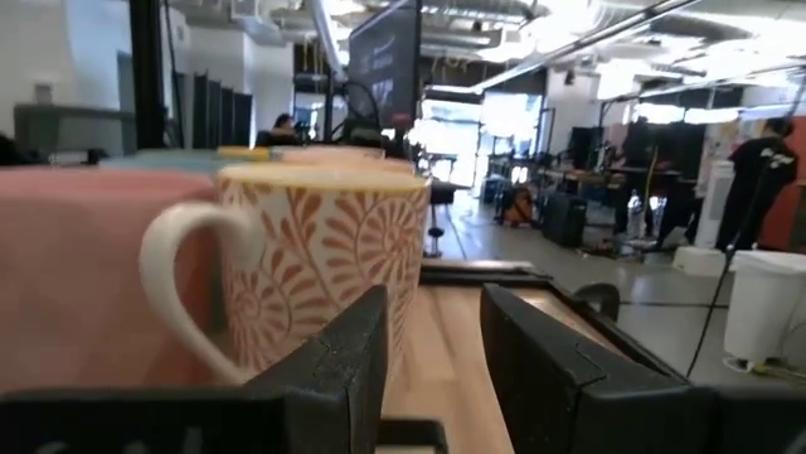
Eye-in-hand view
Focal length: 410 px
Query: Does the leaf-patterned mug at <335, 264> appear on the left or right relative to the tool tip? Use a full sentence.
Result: Measured against the claw, the leaf-patterned mug at <335, 264> lies left.
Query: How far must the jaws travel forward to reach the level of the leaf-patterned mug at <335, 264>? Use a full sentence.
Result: Looking down the gripper's axis, the fingertips are behind the leaf-patterned mug at <335, 264> by 0.03 m.
